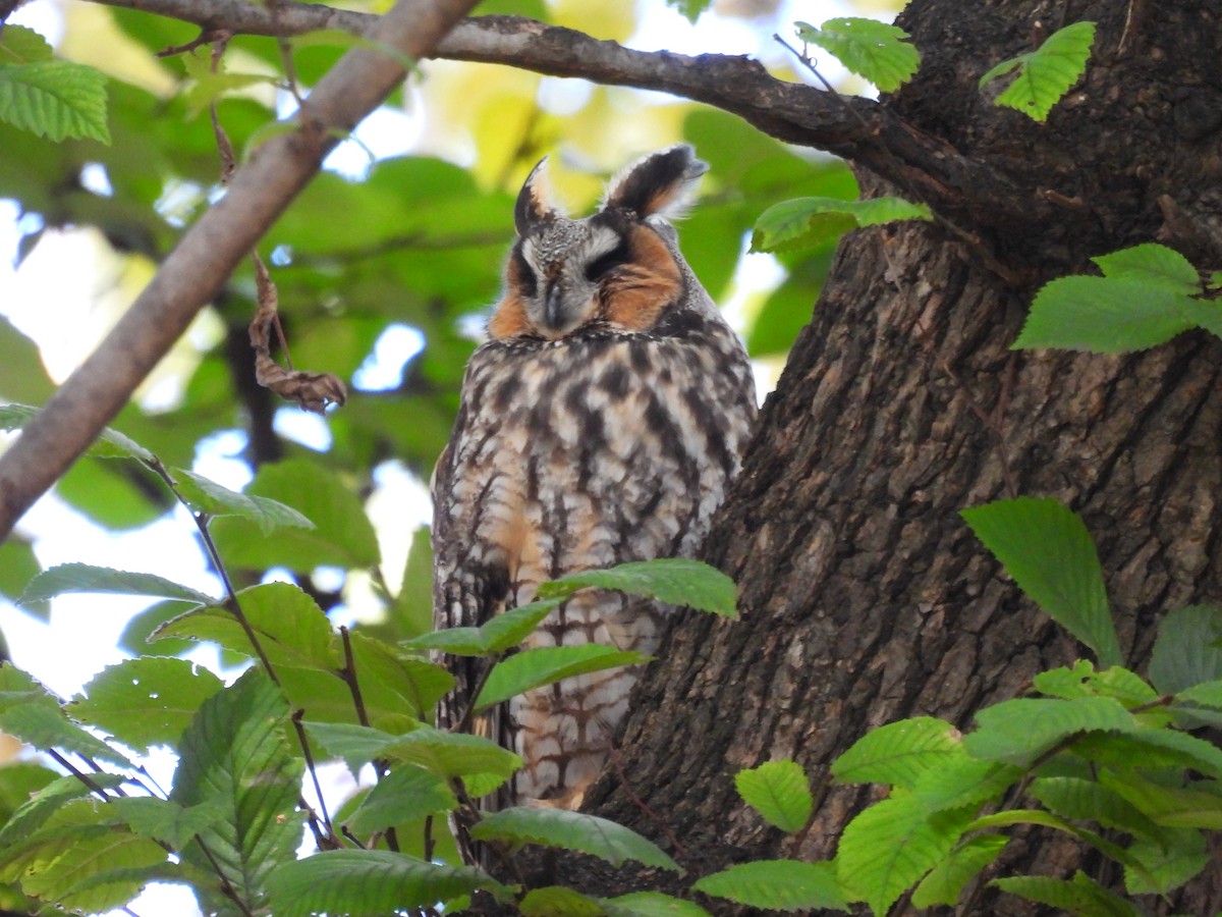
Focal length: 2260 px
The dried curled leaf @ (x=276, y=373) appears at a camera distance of 33.7 inches.
